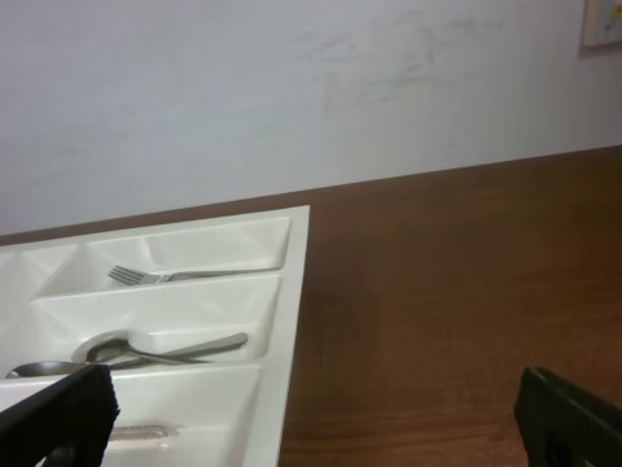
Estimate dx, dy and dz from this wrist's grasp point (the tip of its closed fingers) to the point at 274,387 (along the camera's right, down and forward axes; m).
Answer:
(-0.022, 0.058, 0.159)

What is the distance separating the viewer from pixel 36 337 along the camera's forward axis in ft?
1.292

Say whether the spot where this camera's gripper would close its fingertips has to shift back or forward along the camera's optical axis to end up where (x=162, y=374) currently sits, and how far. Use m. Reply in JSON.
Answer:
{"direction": "forward", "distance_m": 0.182}

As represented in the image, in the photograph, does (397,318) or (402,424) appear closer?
(402,424)

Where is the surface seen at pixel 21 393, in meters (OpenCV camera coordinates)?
(-0.204, 0.113, 0.294)

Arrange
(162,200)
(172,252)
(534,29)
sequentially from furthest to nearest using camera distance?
(162,200) > (534,29) > (172,252)

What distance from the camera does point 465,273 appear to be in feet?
1.297

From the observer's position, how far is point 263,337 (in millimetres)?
362

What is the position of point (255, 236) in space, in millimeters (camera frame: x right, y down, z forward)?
(-61, 4, 469)

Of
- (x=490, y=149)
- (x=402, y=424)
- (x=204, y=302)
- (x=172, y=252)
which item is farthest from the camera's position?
(x=490, y=149)

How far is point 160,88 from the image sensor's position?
58.0 cm

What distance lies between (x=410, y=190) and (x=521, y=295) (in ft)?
0.819

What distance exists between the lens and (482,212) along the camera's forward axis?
491 millimetres

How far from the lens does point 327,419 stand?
28.4cm

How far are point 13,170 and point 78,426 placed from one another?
70.6cm

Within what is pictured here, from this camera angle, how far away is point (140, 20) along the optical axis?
540 mm

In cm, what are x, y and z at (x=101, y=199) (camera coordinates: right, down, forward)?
(-33.0, -5.4, 66.1)

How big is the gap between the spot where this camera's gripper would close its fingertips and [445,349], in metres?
0.253

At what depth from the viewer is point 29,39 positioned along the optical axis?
0.552 m

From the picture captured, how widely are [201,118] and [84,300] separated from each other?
0.312 meters

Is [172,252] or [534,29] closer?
[172,252]

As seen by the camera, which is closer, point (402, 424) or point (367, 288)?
point (402, 424)

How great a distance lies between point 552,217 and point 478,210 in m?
0.077

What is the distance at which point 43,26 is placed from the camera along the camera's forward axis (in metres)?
0.545

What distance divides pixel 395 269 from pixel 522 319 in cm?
12.5

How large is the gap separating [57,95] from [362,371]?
0.563 metres

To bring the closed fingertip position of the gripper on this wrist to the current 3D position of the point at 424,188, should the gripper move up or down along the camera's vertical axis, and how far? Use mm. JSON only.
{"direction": "up", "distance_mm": 95}
